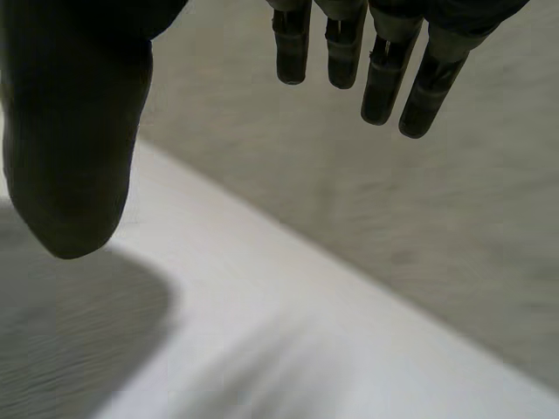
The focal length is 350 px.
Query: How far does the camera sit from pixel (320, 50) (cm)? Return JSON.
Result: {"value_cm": 65.1}
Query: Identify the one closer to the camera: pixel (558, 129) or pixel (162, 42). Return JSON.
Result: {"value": "pixel (558, 129)"}
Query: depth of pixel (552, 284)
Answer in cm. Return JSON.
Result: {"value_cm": 50.8}
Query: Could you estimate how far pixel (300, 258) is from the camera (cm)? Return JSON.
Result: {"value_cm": 55.6}
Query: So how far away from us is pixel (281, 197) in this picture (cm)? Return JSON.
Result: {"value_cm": 72.7}
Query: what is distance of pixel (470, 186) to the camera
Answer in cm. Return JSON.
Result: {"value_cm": 54.9}
